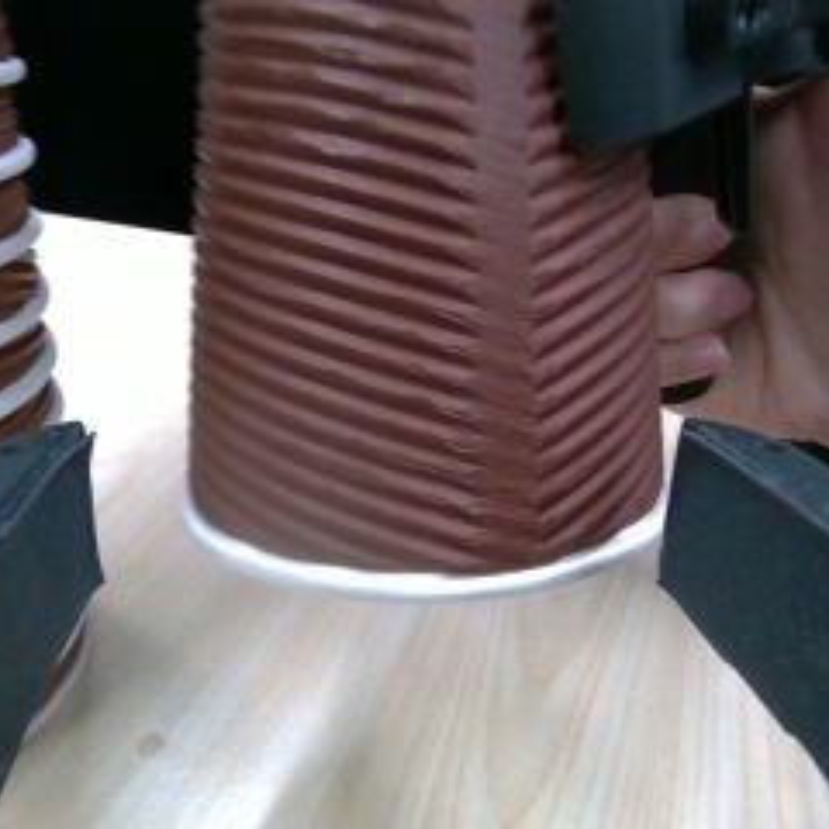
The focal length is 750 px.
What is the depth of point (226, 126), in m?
0.104
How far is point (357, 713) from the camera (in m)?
0.189
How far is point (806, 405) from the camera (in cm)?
19.6
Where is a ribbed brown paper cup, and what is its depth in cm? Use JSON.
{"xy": [426, 443], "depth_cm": 10.1}
